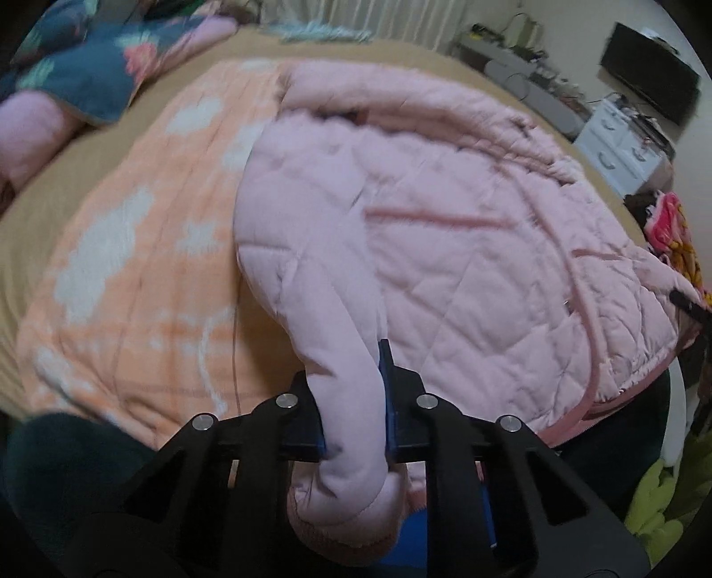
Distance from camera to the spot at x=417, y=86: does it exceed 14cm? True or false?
True
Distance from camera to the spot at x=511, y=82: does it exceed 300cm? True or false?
False
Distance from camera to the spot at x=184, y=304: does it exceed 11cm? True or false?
True
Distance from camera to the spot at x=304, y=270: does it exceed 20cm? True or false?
False
